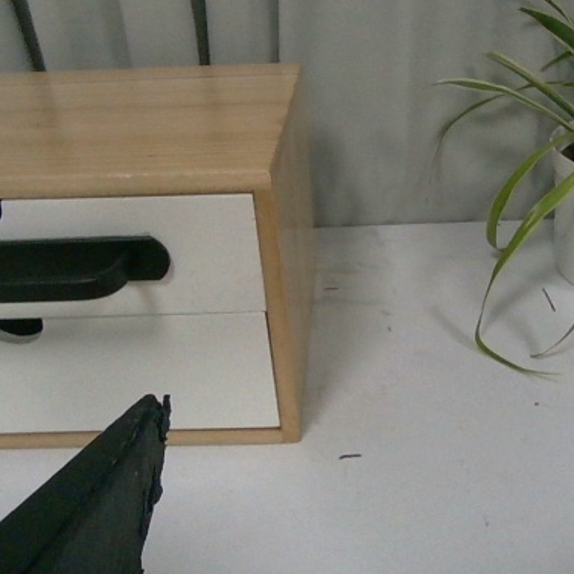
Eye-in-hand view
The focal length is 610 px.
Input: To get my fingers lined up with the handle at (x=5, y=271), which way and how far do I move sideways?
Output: 0.18 m left
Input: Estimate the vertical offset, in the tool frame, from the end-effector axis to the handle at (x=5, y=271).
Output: 0.09 m down
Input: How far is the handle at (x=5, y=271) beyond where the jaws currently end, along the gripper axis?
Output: 0.20 m
